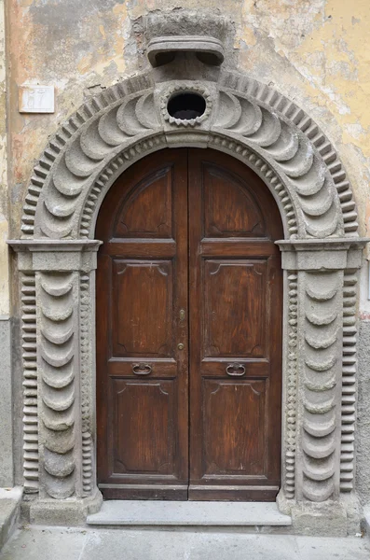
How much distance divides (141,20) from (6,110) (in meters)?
1.09

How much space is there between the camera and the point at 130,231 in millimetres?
4082

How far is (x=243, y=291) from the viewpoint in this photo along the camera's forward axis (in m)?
4.07

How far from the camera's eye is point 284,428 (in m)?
4.00

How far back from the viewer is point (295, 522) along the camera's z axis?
390cm

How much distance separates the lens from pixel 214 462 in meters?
4.19

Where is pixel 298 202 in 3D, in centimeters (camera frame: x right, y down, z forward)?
(75, -51, 379)

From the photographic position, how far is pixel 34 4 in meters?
3.89

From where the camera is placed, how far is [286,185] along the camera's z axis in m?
3.79

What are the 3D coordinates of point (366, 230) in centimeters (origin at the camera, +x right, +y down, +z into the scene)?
(123, -34, 389)

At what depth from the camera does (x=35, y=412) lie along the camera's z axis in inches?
157

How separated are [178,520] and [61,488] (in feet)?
2.74

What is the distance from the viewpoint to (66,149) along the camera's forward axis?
3.83m

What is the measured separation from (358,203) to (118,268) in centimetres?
172

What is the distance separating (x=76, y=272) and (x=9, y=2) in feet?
6.16

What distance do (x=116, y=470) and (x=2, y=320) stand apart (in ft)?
4.52

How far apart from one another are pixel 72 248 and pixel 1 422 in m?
1.33

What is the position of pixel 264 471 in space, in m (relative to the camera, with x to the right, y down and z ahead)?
(0.58, 1.39, 4.17)
